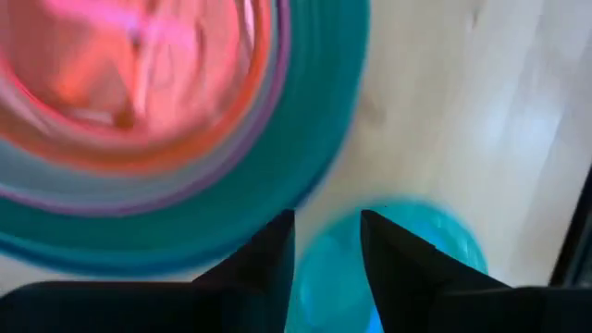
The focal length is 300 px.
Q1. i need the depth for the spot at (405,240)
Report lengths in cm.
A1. 7.9 cm.

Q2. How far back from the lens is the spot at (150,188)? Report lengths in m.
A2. 0.187 m.

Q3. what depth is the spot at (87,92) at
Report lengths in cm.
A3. 17.2 cm.

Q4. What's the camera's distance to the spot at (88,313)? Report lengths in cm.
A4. 3.6 cm.

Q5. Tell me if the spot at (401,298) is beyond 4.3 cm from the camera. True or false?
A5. True.

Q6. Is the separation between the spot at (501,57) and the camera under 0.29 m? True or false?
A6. True.

